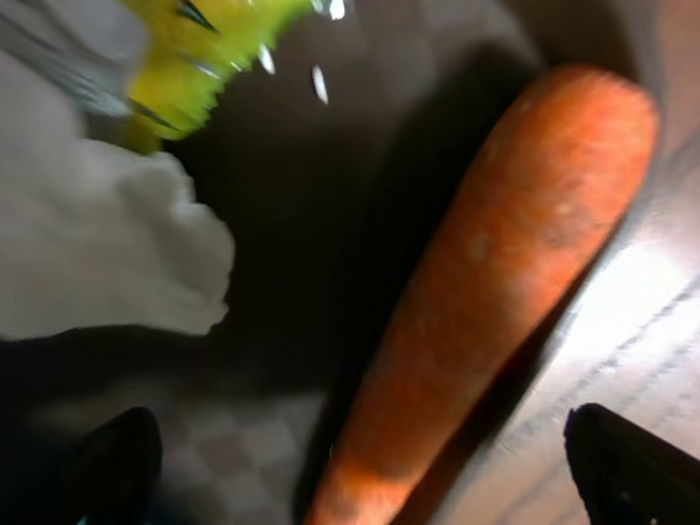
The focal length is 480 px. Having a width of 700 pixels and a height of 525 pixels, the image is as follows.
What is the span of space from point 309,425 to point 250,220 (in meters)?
0.056

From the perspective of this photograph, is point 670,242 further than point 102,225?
Yes

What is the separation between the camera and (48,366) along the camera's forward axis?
0.402ft

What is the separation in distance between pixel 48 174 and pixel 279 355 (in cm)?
6.5

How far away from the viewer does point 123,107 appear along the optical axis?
0.075m

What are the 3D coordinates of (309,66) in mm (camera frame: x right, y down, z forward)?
(-9, -42, 102)

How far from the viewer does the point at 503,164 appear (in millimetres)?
84

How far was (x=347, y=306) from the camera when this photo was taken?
0.384 ft

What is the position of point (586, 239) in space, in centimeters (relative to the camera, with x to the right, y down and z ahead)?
(4.3, -0.4, 8.3)

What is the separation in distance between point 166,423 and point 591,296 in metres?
0.115

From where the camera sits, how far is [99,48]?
7.0 cm

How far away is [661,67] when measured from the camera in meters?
0.103

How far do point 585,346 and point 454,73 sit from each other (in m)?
0.076

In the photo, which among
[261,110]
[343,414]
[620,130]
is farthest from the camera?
[343,414]

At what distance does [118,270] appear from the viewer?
8.9cm

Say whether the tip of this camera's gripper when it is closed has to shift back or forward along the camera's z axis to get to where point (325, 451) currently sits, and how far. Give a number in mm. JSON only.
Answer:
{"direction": "forward", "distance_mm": 33}

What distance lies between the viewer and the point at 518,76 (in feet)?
0.336

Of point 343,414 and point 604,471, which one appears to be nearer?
point 604,471

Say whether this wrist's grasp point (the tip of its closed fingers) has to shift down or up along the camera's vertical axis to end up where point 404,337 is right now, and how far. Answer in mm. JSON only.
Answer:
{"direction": "up", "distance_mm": 18}

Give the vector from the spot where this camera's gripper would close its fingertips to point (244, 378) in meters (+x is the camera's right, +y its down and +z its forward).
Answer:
(-0.029, -0.004, 0.028)

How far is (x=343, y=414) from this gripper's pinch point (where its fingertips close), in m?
0.031

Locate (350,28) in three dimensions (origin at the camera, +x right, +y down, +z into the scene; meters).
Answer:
(0.000, -0.050, 0.100)

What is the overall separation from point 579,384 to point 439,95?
0.083m

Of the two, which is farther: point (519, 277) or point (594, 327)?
point (594, 327)

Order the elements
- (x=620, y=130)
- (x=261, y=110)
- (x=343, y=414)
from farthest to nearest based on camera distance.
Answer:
(x=343, y=414) > (x=261, y=110) > (x=620, y=130)

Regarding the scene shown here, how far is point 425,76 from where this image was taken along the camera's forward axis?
0.103 metres
